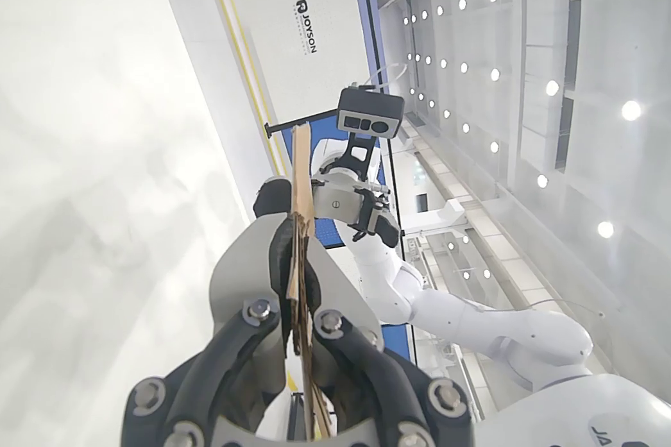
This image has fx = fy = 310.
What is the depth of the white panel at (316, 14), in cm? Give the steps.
Physical span ≈ 95.5 cm
Edges: (249, 37), (357, 1)
Apparent span = √((357 - 249)² + (37 - 1)²) = 114 px
Distance = focal length × physical span / apparent span = 310 × 95.5 / 114 = 259.7 cm
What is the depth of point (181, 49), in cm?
52.6
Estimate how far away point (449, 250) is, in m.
6.268
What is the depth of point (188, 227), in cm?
47.5
